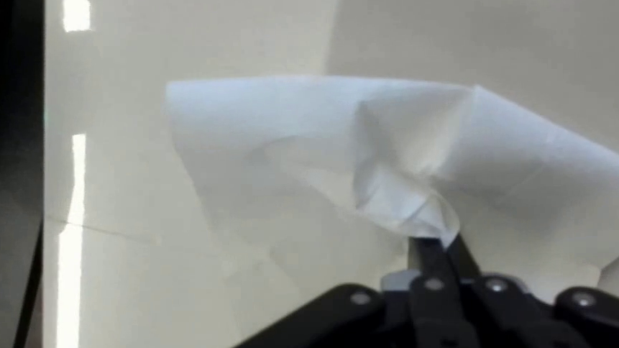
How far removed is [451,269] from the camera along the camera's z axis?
13.5cm

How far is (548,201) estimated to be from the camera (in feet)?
0.55

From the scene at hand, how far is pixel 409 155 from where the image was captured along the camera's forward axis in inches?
6.29

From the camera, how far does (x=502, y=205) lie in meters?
0.17

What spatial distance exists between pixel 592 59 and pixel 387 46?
65 millimetres

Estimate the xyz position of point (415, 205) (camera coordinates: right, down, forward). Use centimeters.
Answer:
(3.2, 1.0, 15.9)

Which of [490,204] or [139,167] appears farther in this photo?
[139,167]

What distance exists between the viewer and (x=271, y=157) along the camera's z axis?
0.16 meters

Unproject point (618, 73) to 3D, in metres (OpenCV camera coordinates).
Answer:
(0.100, -0.032, 0.168)

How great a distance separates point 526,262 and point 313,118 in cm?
9.2

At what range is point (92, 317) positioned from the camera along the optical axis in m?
0.23

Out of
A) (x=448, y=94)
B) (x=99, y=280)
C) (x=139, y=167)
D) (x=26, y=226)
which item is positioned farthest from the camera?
(x=26, y=226)

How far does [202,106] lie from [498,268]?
0.368 feet

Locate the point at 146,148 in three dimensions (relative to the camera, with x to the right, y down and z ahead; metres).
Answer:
(-0.059, -0.009, 0.196)

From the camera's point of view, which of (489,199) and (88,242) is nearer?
(489,199)

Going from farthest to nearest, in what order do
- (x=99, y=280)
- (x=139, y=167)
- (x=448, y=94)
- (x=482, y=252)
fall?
(x=99, y=280) > (x=139, y=167) > (x=482, y=252) > (x=448, y=94)

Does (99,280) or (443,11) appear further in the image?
(99,280)

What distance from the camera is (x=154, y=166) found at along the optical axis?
0.651 feet

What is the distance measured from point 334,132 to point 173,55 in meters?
0.07

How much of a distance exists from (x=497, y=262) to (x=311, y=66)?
3.63 inches

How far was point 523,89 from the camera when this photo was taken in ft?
0.57

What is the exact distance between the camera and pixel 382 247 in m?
0.17

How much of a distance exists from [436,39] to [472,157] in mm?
42
